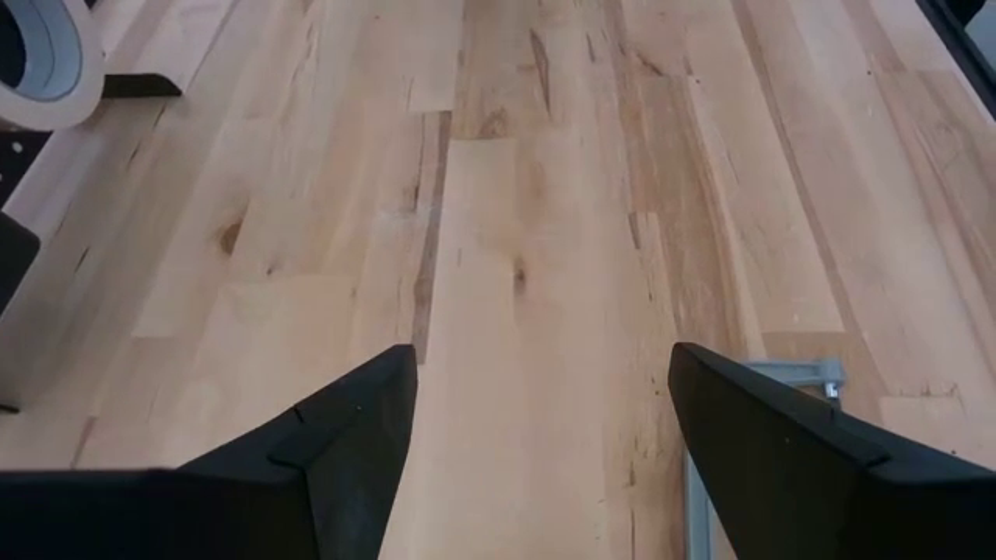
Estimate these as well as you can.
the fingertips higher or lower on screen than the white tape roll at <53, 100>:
Lower.
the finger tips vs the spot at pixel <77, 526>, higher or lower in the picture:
Higher.
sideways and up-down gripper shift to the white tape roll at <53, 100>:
Left 289 millimetres, up 57 millimetres.
